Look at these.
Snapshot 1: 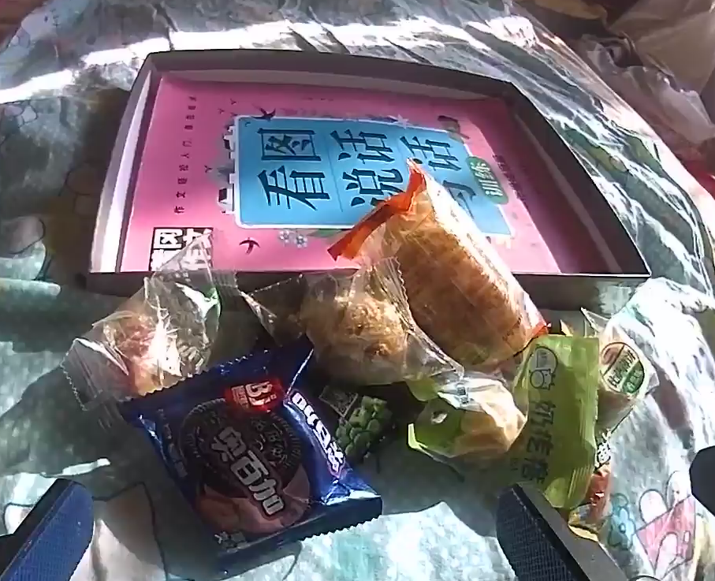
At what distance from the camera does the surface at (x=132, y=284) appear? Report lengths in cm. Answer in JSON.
{"estimate_cm": 18.2}
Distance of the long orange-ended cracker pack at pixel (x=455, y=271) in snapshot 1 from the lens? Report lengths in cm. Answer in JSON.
{"estimate_cm": 18.6}
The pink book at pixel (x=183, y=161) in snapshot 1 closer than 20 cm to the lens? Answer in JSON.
{"estimate": false}
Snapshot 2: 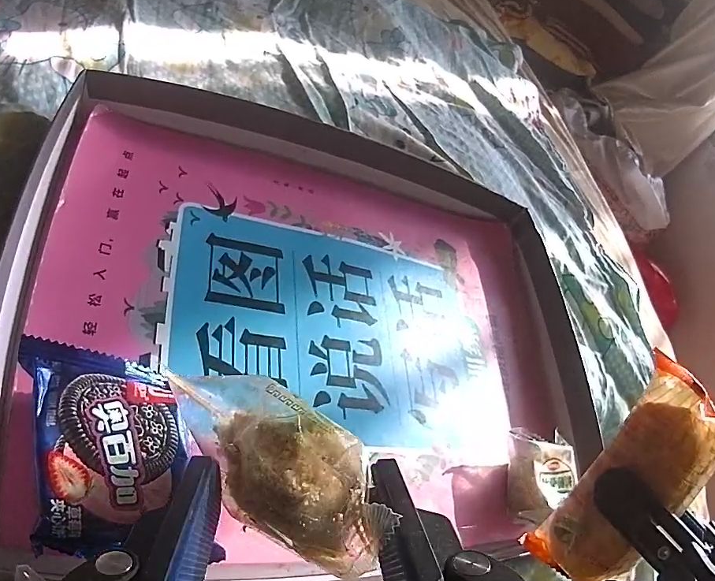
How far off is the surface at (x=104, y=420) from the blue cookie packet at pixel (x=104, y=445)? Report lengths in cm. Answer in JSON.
{"estimate_cm": 0.8}
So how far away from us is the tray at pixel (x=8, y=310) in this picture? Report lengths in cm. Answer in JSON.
{"estimate_cm": 13.9}
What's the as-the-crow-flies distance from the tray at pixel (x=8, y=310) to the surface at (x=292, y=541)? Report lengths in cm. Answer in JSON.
{"estimate_cm": 12.6}
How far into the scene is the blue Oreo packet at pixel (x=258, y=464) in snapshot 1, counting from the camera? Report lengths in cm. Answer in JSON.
{"estimate_cm": 14.7}
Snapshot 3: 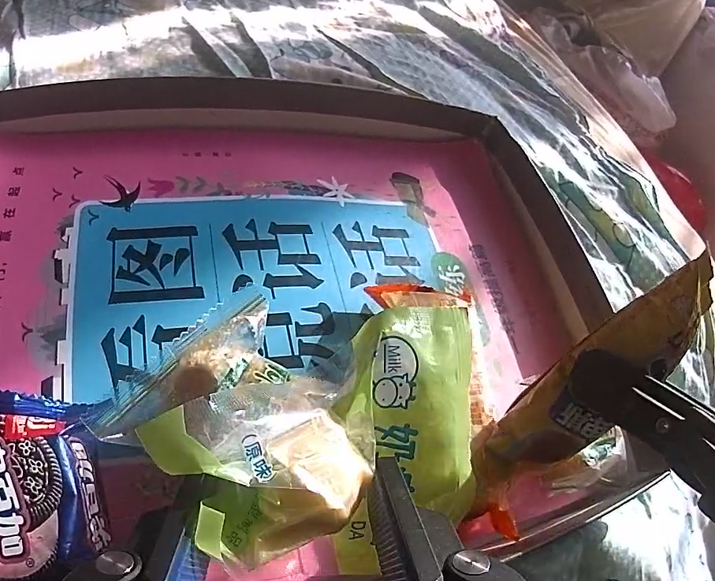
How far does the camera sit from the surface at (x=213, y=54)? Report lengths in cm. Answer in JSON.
{"estimate_cm": 27.5}
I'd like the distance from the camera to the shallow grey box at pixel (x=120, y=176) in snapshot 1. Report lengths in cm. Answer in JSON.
{"estimate_cm": 23.2}
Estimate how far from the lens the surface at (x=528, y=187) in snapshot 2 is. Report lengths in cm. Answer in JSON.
{"estimate_cm": 45.8}
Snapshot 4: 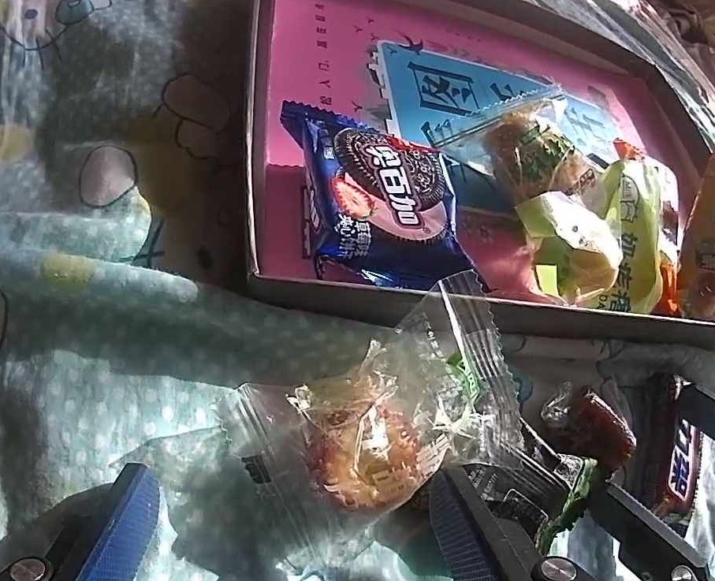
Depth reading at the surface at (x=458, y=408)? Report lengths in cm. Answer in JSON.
{"estimate_cm": 12.0}
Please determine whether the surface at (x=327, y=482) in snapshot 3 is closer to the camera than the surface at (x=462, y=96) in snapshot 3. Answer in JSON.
{"estimate": true}
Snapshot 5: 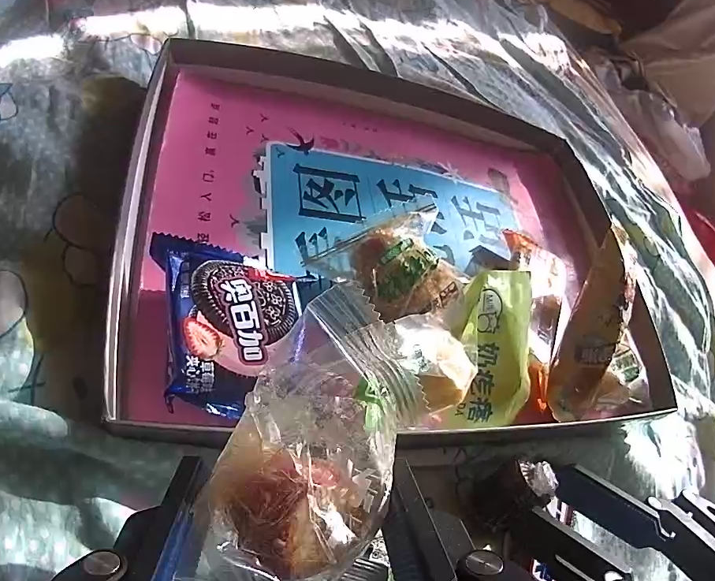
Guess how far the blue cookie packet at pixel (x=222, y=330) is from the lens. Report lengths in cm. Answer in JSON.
{"estimate_cm": 16.5}
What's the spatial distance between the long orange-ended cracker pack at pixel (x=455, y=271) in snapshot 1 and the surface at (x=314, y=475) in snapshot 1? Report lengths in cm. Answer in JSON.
{"estimate_cm": 9.2}
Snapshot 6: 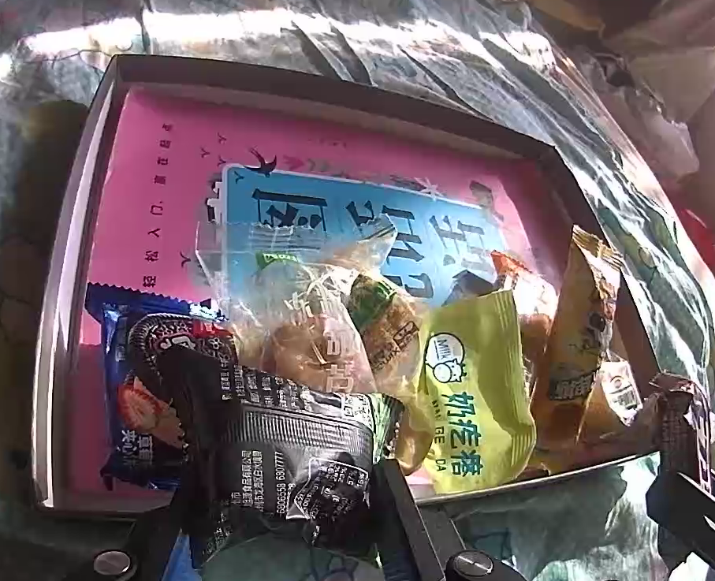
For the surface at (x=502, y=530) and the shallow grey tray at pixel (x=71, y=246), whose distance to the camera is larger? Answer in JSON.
{"estimate": "surface at (x=502, y=530)"}
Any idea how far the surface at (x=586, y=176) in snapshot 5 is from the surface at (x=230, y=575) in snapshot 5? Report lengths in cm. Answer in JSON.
{"estimate_cm": 35.1}
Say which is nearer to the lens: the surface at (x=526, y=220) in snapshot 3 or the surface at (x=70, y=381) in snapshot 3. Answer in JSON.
{"estimate": "surface at (x=70, y=381) in snapshot 3"}
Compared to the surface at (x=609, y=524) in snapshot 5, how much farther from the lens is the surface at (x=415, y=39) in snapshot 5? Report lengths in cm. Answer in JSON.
{"estimate_cm": 26.6}
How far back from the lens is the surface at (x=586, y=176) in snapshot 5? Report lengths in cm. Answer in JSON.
{"estimate_cm": 33.6}
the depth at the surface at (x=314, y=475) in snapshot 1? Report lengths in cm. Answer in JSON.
{"estimate_cm": 15.0}
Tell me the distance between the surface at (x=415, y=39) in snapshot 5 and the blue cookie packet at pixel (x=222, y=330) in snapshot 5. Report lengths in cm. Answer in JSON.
{"estimate_cm": 39.9}
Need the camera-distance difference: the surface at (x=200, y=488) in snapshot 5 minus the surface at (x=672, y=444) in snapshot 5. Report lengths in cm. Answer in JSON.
{"estimate_cm": -18.2}
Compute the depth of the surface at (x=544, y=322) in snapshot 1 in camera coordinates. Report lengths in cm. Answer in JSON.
{"estimate_cm": 22.3}
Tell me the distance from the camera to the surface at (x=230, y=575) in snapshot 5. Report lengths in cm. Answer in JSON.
{"estimate_cm": 9.0}
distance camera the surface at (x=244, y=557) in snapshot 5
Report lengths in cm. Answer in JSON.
{"estimate_cm": 9.0}
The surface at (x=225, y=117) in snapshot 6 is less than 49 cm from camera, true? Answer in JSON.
{"estimate": true}
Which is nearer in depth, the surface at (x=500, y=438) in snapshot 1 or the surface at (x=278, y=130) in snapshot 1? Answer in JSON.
{"estimate": "surface at (x=500, y=438) in snapshot 1"}
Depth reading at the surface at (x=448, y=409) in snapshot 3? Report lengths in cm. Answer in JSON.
{"estimate_cm": 12.6}
